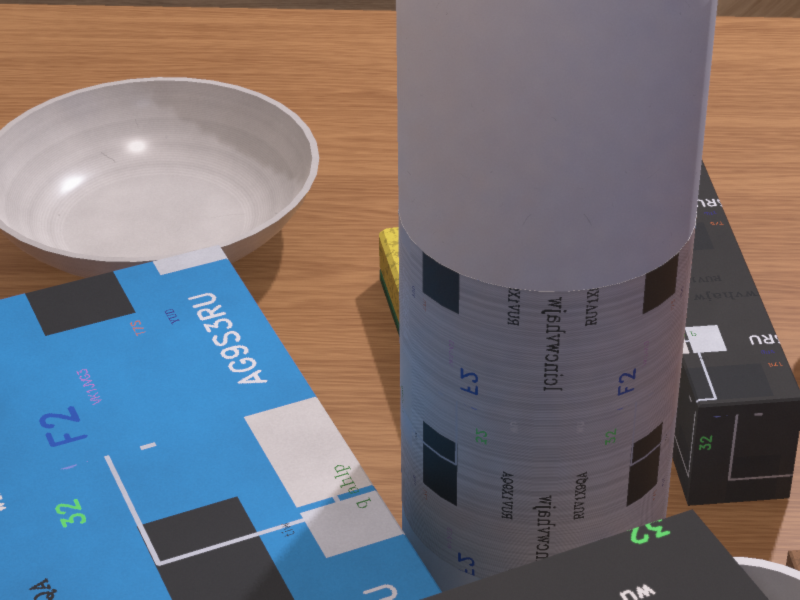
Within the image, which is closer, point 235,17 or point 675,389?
point 675,389

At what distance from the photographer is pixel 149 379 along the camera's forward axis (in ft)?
2.108

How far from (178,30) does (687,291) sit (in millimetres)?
476

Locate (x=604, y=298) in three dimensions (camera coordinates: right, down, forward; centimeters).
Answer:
(5.7, 0.0, 53.2)

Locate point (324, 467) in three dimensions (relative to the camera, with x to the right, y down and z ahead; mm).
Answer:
(-24, 53, 606)

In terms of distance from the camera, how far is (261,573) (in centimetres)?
56.8

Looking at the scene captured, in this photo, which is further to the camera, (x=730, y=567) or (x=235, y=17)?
(x=235, y=17)

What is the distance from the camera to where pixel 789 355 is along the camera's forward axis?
2.474 ft

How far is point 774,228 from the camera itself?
0.826 metres

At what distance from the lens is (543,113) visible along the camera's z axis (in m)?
0.494

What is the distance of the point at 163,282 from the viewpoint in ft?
2.255

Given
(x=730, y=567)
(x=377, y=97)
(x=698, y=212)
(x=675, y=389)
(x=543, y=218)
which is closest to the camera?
(x=730, y=567)

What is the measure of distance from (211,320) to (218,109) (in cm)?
21.5

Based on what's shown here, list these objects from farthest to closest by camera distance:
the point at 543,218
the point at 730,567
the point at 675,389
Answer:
the point at 675,389 → the point at 543,218 → the point at 730,567

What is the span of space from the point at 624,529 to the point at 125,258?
254mm

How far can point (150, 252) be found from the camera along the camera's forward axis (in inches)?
31.83

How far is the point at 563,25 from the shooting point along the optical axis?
0.481 m

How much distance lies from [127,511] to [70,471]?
2.8cm

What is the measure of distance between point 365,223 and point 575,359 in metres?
0.301

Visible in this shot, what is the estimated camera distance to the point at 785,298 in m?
0.785

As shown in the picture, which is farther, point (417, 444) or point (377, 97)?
point (377, 97)

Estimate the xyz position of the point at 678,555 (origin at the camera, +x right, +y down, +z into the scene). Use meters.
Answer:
(0.061, 0.056, 0.419)

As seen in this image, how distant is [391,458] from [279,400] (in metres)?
0.086
